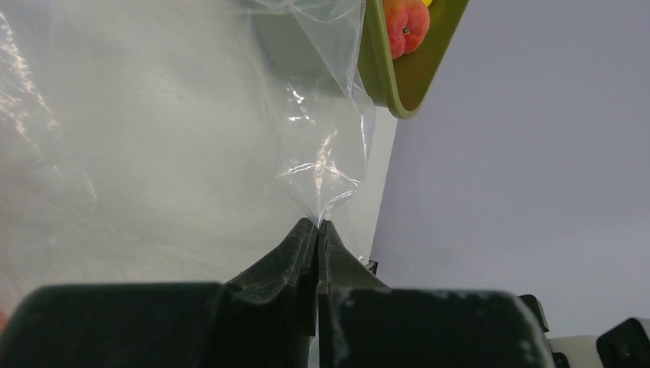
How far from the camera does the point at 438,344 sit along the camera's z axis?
0.030 m

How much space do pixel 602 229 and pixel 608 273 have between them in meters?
0.089

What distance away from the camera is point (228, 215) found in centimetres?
39.3

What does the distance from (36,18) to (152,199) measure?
6.08 inches

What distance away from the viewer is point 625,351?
0.616ft

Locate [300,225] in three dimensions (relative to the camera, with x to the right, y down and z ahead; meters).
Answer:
(-0.012, 0.015, 0.135)

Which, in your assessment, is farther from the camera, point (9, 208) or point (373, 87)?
point (373, 87)

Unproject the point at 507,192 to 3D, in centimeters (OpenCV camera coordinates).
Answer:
(39.4, 1.0, 73.0)

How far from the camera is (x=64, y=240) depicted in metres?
0.252

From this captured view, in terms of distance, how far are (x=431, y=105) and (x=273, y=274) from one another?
0.783 metres

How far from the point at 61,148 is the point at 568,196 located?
0.817 meters

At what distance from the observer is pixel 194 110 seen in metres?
0.323

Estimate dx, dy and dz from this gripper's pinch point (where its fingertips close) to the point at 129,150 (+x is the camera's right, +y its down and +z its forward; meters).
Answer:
(-0.164, -0.048, 0.129)

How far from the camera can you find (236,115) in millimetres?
370

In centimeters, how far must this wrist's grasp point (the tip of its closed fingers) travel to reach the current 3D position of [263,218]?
31.5

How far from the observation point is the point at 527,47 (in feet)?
2.264

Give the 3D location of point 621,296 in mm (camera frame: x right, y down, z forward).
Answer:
(581, 215, 654)

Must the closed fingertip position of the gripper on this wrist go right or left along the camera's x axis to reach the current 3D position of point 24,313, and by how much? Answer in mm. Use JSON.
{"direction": "left", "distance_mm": 25}

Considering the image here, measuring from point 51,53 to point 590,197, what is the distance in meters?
0.844

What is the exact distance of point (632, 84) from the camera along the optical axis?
616mm

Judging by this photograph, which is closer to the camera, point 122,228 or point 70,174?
point 70,174

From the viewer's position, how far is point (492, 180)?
2.436 ft

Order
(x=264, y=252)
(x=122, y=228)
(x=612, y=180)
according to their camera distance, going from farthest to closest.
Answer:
(x=612, y=180) → (x=264, y=252) → (x=122, y=228)

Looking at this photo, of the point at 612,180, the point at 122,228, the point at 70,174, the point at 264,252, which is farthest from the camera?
the point at 612,180

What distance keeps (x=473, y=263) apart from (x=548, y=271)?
0.493ft

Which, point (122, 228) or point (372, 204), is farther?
point (372, 204)

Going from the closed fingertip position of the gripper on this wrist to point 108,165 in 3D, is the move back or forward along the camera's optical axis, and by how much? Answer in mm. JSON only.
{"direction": "forward", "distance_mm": 118}
